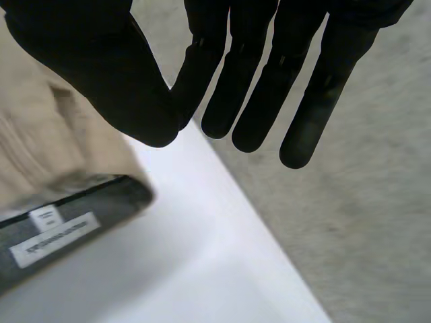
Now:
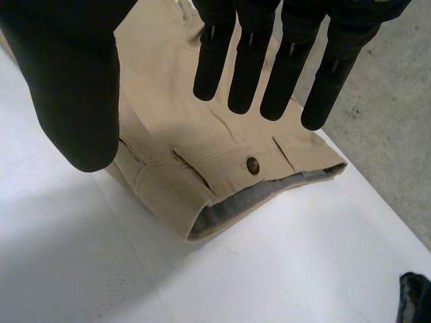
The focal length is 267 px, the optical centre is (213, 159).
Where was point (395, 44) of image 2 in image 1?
[293, 97]
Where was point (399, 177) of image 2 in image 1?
[294, 224]
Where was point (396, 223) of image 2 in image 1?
[287, 271]
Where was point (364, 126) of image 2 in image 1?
[266, 171]
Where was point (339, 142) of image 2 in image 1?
[242, 185]
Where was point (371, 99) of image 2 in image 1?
[272, 146]
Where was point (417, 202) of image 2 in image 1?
[308, 250]
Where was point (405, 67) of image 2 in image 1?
hidden
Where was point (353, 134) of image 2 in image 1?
[255, 178]
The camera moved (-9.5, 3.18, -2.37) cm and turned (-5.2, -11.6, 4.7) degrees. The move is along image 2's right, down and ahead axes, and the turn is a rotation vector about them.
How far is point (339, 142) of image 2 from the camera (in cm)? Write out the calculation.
Same point in image 1: (242, 185)
Lens distortion: small
With the camera's turn undone = (242, 185) rotated by (5.2, 11.6, -4.7) degrees = (300, 156)
Disparity in x = 300 - 339 = -39 px
Pixels from centre = 300 - 213 = 87 px
Depth = (focal length · move right - pixels from centre · move ahead) / disparity = (267 · (-9.5) - 87 · (-2.37)) / (-39) = (-2536.5 - (-206.19)) / (-39) = -2330.31 / (-39) = 59.8 cm
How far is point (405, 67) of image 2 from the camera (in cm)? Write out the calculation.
Same point in image 1: hidden, so can't triangulate
Depth ≈ 49.9 cm
